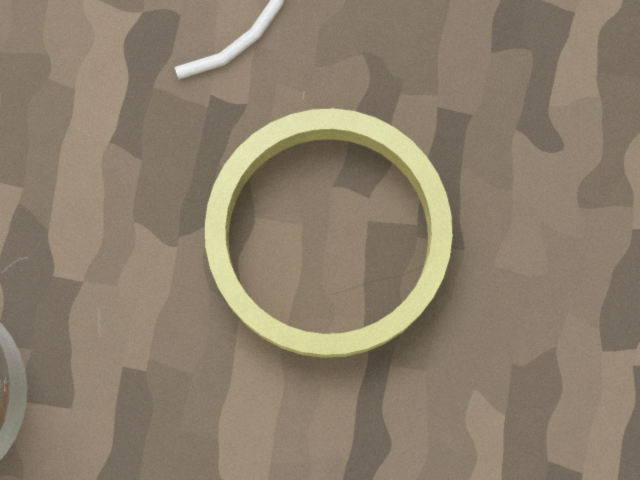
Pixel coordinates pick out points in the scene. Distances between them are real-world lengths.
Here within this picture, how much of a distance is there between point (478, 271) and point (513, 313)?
0.068 ft

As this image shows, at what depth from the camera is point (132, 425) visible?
70.0cm

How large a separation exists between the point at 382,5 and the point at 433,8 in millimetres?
20

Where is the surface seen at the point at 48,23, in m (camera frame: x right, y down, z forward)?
(-0.105, -0.083, 0.717)

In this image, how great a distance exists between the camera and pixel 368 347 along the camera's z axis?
679 millimetres

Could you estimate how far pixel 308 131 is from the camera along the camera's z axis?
69.0 centimetres

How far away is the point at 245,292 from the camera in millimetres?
682

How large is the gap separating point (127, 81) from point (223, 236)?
0.077 metres

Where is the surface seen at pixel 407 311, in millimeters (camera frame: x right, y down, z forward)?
(32, 26, 681)

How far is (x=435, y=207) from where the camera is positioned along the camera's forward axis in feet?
2.248

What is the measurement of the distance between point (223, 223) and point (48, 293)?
7.5 centimetres

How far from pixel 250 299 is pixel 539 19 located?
0.157 metres

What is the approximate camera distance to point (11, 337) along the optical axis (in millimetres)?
702

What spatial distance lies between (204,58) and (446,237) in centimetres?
11.7

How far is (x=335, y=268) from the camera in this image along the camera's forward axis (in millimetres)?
707

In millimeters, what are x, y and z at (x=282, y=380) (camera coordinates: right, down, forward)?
(-14, 53, 702)

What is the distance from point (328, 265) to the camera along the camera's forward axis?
707mm

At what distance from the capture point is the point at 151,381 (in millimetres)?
702
